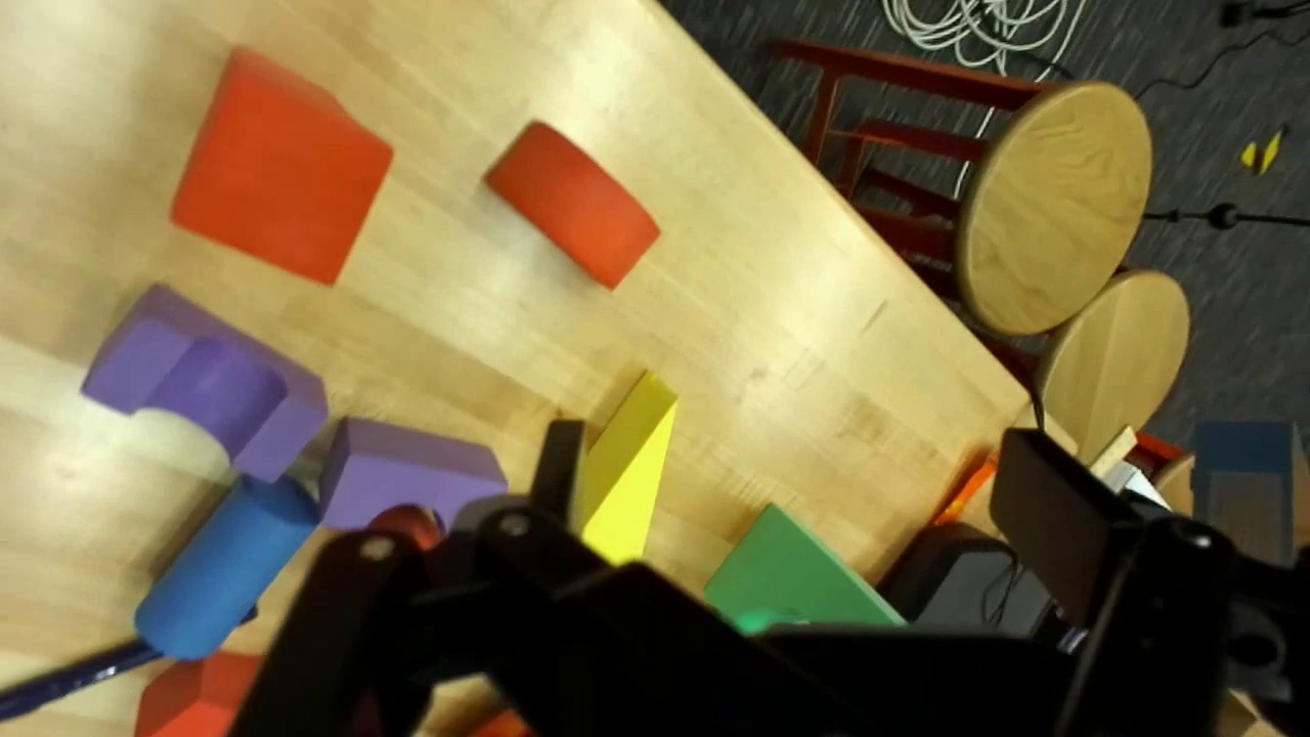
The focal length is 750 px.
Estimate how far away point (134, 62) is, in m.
0.264
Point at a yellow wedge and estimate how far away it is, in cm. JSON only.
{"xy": [626, 476], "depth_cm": 37.2}
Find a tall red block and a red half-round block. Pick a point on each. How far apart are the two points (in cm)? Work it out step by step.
Tall red block: pixel (281, 170), depth ≈ 16.2 cm
Red half-round block: pixel (574, 205), depth ≈ 31.8 cm
Offset across the image ≈ 5.3 cm
Depth offset = 31.8 - 16.2 = 15.6 cm
Distance = sqrt(offset across the image^2 + depth offset^2) = sqrt(5.3^2 + 15.6^2) = 16.5 cm
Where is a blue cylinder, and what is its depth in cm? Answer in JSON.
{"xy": [226, 569], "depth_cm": 31.1}
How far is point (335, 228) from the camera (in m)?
0.172
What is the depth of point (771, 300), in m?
0.433
